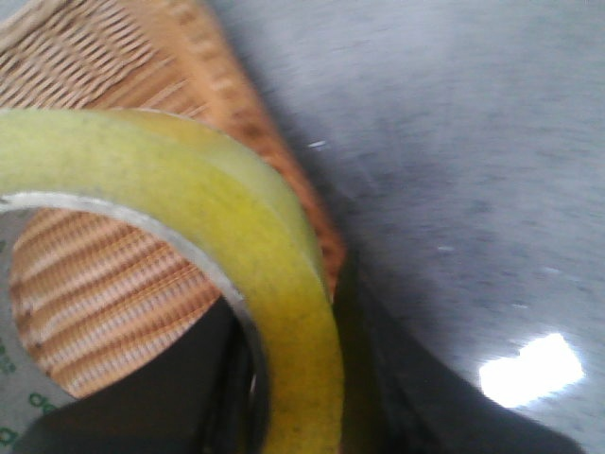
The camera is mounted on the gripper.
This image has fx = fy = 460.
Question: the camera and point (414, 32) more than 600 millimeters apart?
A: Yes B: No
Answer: B: No

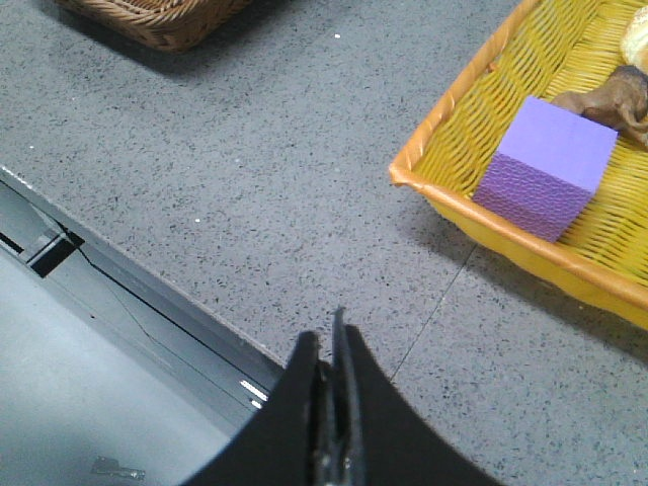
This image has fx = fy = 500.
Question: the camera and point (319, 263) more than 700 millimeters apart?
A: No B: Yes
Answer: A: No

